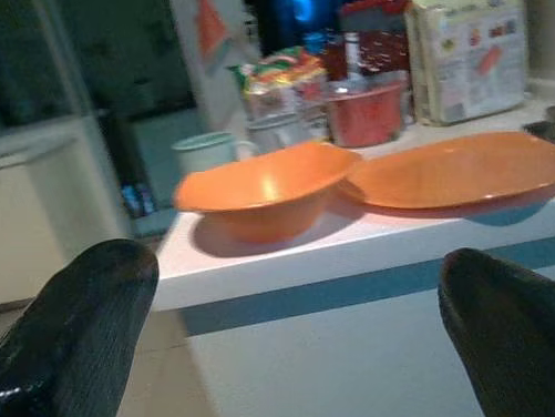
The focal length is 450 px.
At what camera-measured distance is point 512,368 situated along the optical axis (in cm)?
7.5

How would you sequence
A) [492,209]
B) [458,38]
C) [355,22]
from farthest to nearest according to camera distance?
[355,22], [458,38], [492,209]

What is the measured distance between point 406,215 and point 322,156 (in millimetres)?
119

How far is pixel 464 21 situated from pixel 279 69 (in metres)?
0.312

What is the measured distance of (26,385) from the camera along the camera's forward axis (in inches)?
2.18

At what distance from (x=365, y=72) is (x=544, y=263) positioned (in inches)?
17.85

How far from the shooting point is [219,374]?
0.460 meters

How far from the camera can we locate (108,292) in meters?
0.075

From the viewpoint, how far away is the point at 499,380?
0.079 meters

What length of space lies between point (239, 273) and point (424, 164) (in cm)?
26.4

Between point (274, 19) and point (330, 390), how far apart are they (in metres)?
0.688

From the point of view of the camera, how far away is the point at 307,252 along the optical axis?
1.308ft

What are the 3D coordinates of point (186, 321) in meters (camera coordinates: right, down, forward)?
(-0.089, 0.111, 0.434)

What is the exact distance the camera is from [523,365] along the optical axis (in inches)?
2.83

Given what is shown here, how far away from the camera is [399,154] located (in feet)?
1.869

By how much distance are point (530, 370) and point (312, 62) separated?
0.771 meters

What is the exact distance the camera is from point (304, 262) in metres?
0.401

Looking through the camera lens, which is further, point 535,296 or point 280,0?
point 280,0

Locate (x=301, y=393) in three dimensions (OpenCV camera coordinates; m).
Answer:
(0.026, 0.196, 0.470)

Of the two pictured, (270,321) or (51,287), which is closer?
(51,287)

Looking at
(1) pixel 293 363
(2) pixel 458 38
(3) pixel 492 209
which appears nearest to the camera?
(3) pixel 492 209

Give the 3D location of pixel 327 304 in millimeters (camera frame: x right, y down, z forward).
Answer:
(48, 93, 433)

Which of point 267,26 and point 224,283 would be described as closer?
point 224,283
